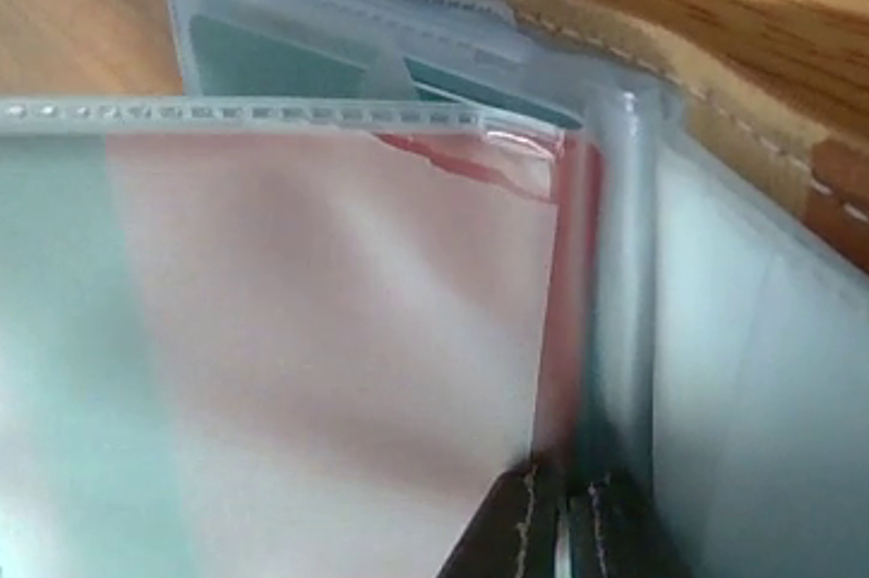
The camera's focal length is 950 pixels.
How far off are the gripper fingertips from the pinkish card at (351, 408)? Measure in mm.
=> 25mm
